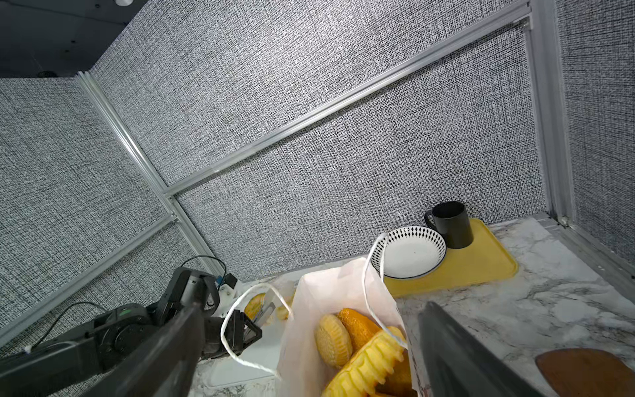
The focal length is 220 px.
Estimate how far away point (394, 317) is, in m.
0.318
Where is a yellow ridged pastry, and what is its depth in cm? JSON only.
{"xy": [333, 345], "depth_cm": 33.7}
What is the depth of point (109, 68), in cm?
78.0
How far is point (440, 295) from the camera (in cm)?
53.6
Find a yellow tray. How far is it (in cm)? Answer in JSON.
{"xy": [479, 263], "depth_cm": 55.5}
